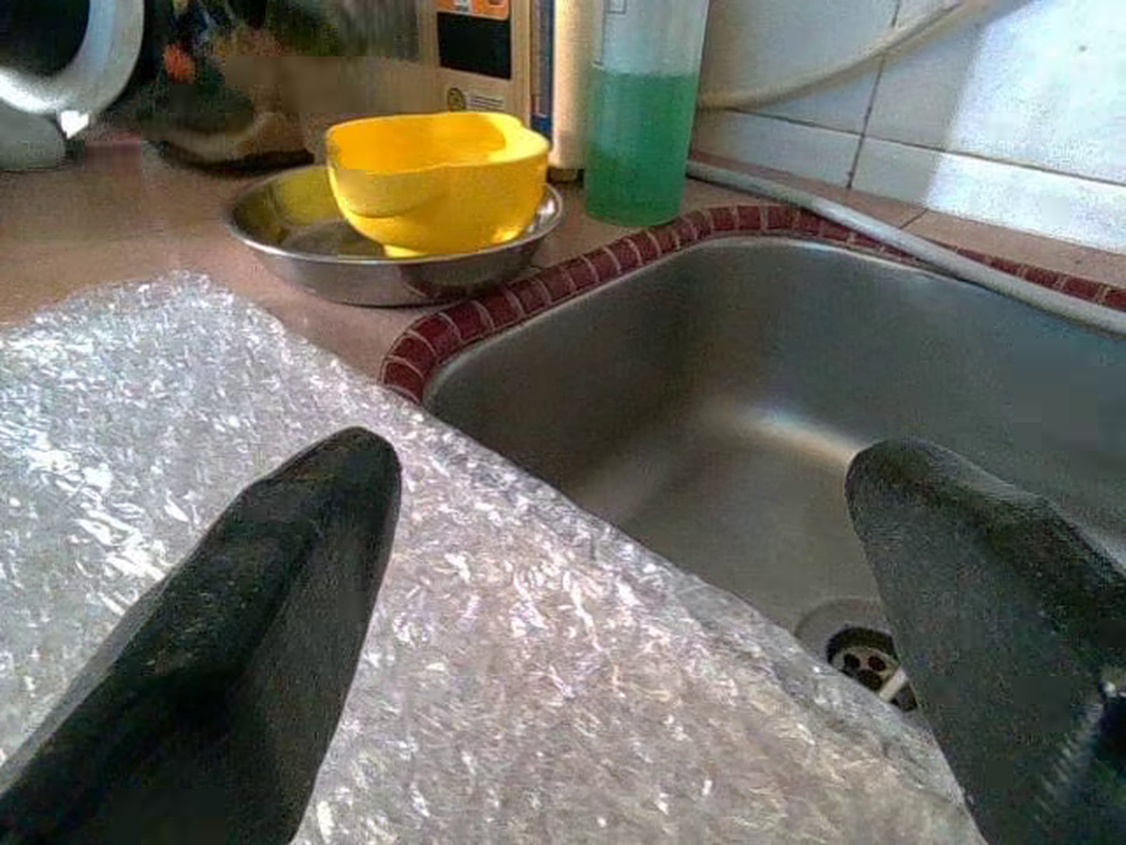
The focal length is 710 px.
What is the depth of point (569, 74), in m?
0.41
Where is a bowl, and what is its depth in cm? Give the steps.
Location: (444, 183)
Endpoints: (331, 183), (544, 183)
Size in pixels = 544 - 331 = 213 px
Actual size ≈ 9.6 cm
Distance from the camera = focal length · actual size / size in pixels = 710 · 9.6 / 213 = 32.0 cm
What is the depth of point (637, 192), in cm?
40.5
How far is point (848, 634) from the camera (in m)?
0.37
